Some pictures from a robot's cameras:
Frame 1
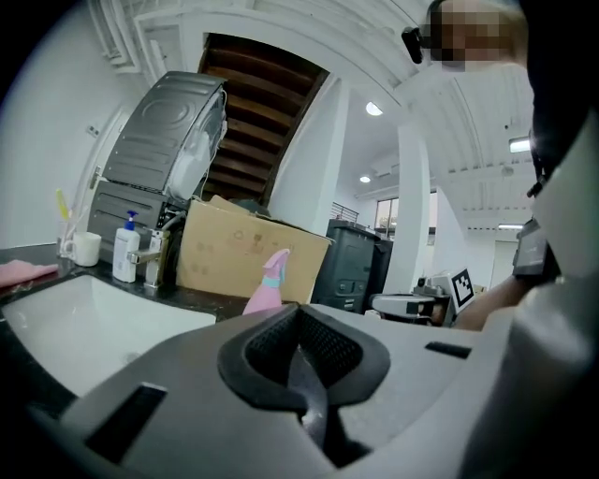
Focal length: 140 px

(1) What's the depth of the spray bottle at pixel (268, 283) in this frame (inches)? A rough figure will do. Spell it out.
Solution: Nine inches.
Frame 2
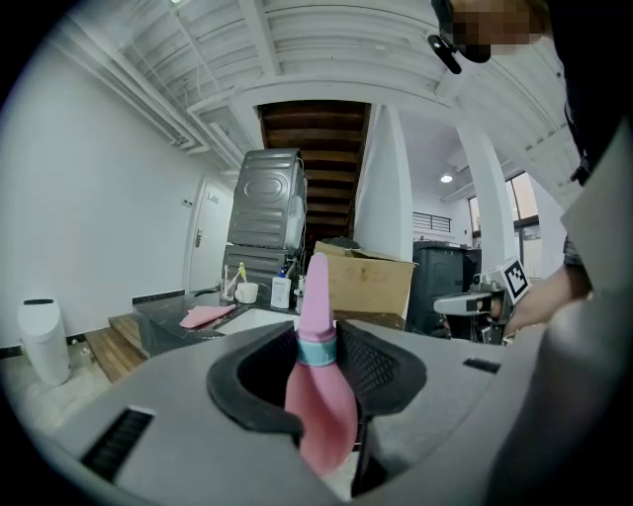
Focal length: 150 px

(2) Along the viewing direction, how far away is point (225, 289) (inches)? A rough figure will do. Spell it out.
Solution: Twenty-seven inches.
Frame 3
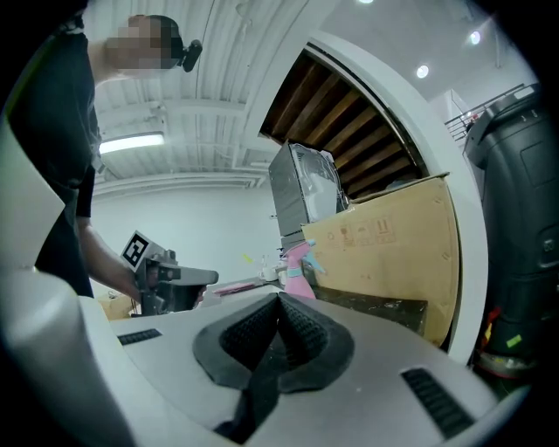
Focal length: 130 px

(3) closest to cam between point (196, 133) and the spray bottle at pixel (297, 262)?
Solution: The spray bottle at pixel (297, 262).
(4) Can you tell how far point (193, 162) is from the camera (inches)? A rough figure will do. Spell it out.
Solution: Eighty-four inches.
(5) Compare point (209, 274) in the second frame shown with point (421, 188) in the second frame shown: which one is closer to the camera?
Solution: Point (209, 274) in the second frame shown.
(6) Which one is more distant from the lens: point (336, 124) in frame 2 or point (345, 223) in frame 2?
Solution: Point (345, 223) in frame 2.
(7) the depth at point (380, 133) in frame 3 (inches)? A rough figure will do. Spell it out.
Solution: Forty-eight inches.
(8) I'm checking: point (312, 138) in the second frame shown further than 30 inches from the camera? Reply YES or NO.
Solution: YES.
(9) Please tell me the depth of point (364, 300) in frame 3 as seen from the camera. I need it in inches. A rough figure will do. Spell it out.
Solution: Thirteen inches.
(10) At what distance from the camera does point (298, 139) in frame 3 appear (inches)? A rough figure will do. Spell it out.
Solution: Sixty-nine inches.
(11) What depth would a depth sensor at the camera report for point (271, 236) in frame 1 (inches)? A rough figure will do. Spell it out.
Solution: Eighteen inches.
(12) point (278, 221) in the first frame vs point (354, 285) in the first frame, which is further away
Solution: Point (354, 285) in the first frame.
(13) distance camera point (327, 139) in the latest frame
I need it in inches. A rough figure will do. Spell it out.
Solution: Sixty-five inches.
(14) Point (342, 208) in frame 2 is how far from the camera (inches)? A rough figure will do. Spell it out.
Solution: Ninety-six inches.
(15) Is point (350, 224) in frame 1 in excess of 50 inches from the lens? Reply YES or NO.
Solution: NO.
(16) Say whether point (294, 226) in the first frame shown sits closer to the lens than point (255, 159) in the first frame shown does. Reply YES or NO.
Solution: YES.
